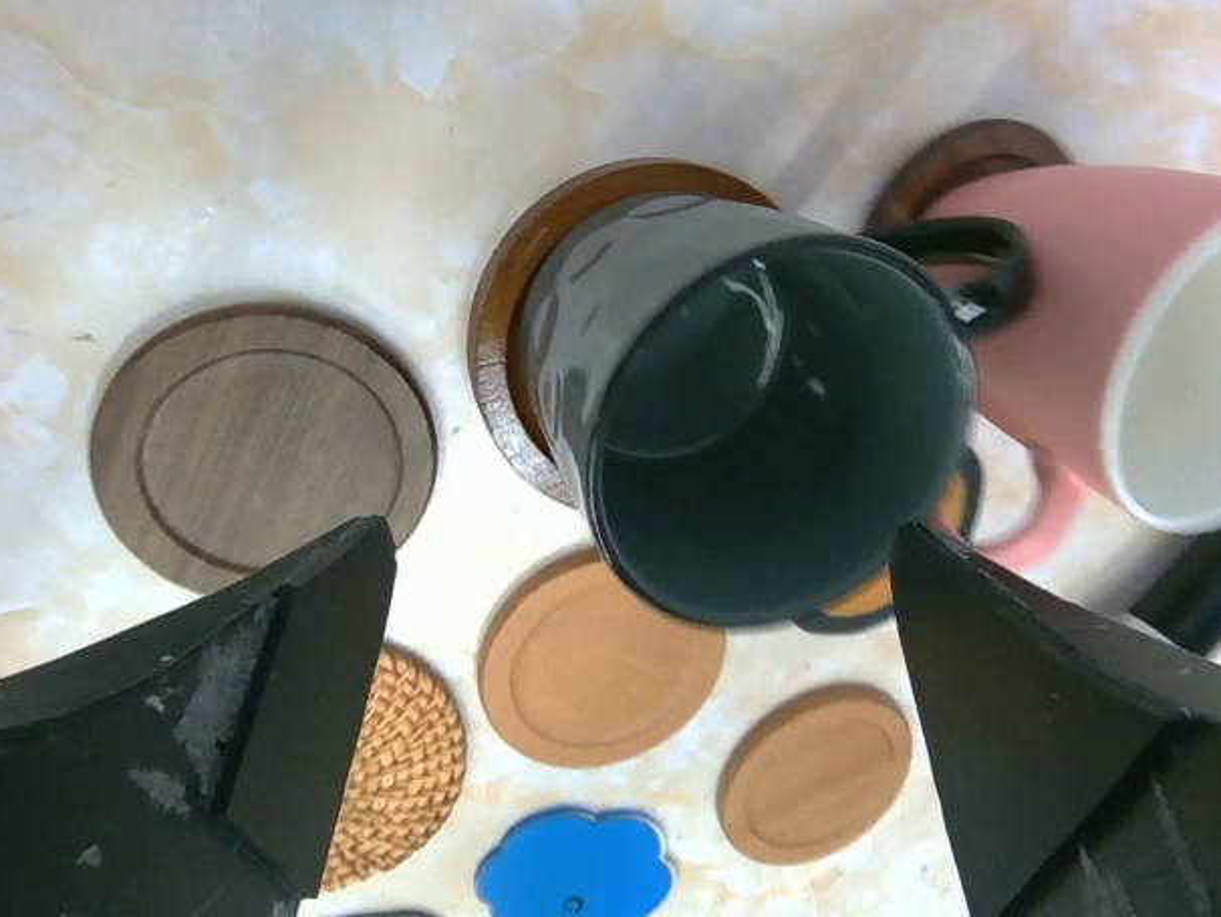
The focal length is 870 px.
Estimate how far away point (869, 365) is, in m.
0.214
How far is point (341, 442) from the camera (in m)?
0.246
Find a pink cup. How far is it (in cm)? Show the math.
Pixel: (1181, 373)
Edges: (1150, 168), (1212, 530)
Span in pixels = sqrt((1212 - 1150)^2 + (530 - 168)^2) = 367 px
True span ≈ 9.1 cm
Distance = focal length * true span / span in pixels = 870 * 9.1 / 367 = 21.6 cm
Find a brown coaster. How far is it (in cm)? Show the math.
Pixel: (260, 424)
Edges: (93, 482), (417, 399)
Span in pixels = sqrt((417 - 93)^2 + (482 - 399)^2) = 334 px
True span ≈ 8.7 cm
Distance = focal length * true span / span in pixels = 870 * 8.7 / 334 = 22.7 cm
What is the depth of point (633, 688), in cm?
31.5
